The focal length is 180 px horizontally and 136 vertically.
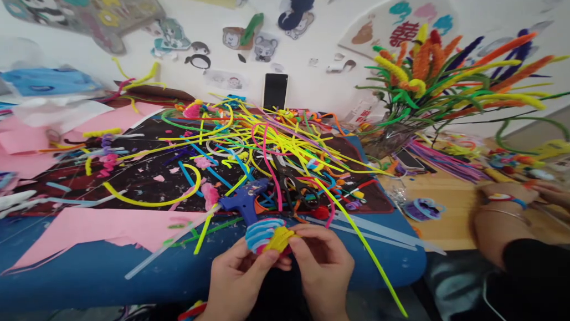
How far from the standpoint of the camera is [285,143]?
450mm

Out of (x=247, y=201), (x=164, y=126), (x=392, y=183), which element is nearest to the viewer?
(x=247, y=201)

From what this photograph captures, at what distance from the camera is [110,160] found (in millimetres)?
280

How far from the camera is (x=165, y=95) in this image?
480mm

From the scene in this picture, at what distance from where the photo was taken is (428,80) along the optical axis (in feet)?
1.189

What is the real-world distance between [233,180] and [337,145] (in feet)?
1.065

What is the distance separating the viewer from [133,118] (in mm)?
365

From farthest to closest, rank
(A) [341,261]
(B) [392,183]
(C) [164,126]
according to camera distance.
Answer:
(B) [392,183] > (C) [164,126] > (A) [341,261]

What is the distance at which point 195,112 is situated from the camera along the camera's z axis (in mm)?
427

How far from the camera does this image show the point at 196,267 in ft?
0.771

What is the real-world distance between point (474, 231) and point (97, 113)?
0.936m

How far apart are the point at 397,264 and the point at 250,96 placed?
634mm

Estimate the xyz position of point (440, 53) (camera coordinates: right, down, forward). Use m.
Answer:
(0.269, -0.249, 0.332)

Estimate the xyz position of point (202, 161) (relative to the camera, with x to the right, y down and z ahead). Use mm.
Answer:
(-170, 4, 340)

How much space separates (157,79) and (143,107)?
0.164 metres

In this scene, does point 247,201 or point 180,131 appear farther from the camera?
point 180,131

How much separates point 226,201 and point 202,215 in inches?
1.75

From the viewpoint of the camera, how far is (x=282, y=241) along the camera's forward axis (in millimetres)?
208

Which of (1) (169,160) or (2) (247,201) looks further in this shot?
(1) (169,160)

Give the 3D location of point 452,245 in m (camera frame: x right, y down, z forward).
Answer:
(0.355, 0.242, 0.449)

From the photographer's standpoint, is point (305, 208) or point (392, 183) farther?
point (392, 183)

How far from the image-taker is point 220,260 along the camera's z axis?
201 millimetres

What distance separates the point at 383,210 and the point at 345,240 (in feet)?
0.411
